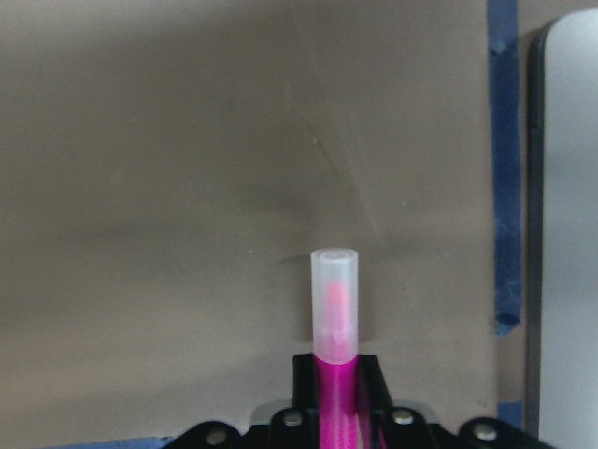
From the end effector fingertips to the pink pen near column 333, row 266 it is 4.8 cm.
